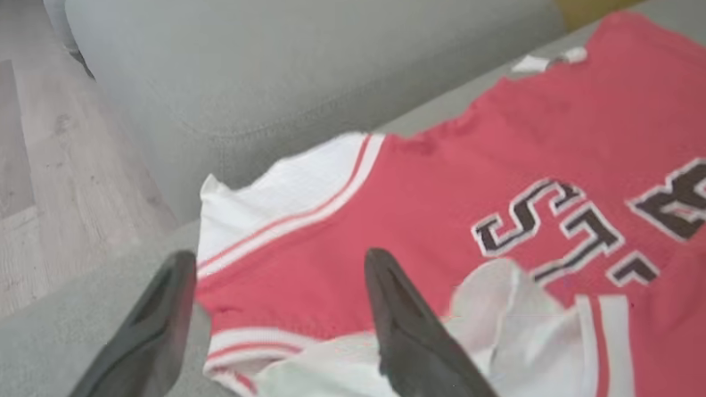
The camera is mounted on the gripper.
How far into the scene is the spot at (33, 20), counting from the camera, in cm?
The camera is 201.4 centimetres from the spot at (33, 20).
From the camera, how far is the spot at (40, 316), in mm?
That's 235 millimetres.
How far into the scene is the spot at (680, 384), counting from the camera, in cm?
Somewhere near 16.3 centimetres.
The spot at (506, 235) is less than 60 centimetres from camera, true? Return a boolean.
true
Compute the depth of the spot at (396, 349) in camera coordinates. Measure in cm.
It's about 8.4 centimetres away.
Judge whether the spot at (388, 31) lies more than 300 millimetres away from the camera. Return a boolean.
true
